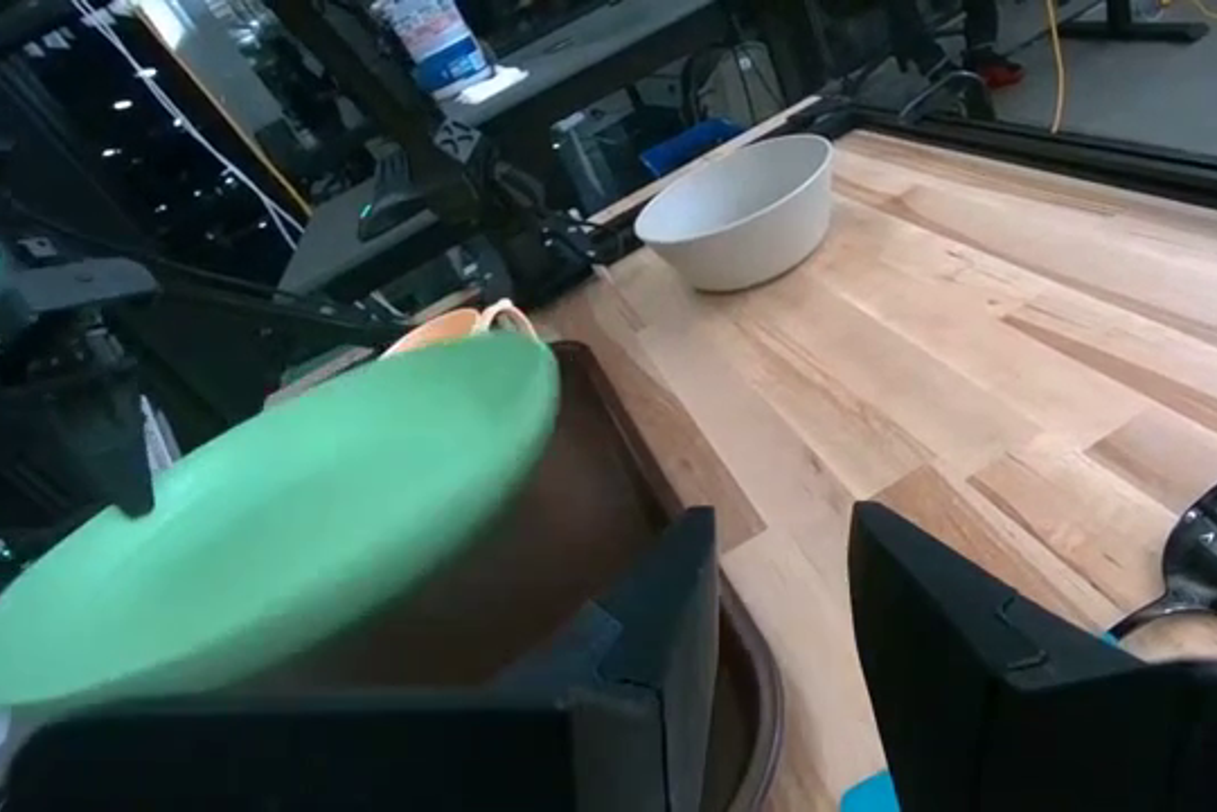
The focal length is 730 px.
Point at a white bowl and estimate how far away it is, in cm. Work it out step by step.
Position in the image: (753, 244)
Opposite edges: (664, 259), (830, 177)
Size in the image = √((830 − 664)² + (259 − 177)²) = 185 px
Physical size ≈ 13.9 cm
Distance = focal length × physical size ÷ size in the image = 730 × 13.9 ÷ 185 = 54.8 cm
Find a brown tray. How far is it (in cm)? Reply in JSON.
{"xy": [593, 508], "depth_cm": 43.6}
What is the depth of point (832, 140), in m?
0.78
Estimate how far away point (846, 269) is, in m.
0.55
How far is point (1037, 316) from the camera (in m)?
0.41
